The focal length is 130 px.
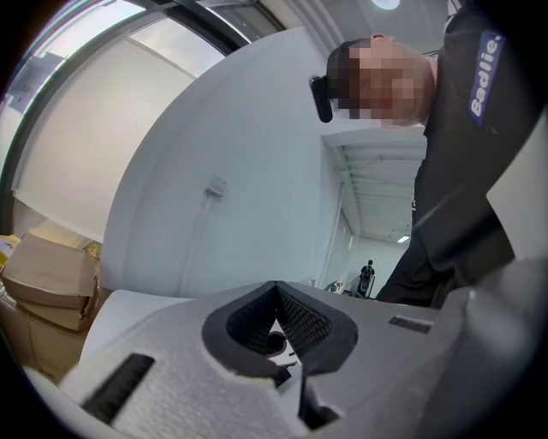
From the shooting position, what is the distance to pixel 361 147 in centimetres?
137.6

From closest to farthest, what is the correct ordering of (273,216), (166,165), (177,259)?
1. (166,165)
2. (177,259)
3. (273,216)

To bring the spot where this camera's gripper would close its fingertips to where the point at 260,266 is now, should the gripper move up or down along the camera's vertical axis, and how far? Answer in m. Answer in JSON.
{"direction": "down", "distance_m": 0.266}

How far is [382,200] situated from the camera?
6.747 ft

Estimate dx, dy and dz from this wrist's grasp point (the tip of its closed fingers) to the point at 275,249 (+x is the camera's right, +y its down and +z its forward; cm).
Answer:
(-0.2, 17.0, 80.2)

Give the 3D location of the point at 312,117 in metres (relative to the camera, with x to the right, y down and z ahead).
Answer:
(0.399, -1.062, 1.141)

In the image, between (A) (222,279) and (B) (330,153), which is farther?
(B) (330,153)

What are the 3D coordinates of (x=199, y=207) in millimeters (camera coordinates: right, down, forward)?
(-326, -44, 513)

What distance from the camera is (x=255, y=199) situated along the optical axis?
73.9cm

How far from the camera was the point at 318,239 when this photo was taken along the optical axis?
1499 mm

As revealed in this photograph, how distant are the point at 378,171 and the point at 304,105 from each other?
4.737ft

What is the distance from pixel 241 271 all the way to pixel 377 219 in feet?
11.235

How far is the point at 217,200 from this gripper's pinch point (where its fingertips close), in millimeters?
556

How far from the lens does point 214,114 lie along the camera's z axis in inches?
19.20

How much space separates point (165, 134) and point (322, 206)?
4.884ft

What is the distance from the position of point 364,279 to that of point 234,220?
3.669m

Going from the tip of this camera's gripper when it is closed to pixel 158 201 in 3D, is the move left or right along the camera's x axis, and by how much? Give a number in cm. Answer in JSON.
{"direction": "left", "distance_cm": 43.5}

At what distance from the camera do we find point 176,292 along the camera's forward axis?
445 mm

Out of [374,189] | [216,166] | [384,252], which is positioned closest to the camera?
[216,166]

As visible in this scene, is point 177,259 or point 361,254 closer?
point 177,259

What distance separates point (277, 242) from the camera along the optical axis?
3.039 ft

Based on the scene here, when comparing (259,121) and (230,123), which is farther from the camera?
(259,121)

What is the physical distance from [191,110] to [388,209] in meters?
3.297

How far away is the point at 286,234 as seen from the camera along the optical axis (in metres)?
0.995

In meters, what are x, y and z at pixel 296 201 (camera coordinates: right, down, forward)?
(0.184, -0.140, 1.053)

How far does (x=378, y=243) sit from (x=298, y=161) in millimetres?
4061

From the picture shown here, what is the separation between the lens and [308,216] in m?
1.234
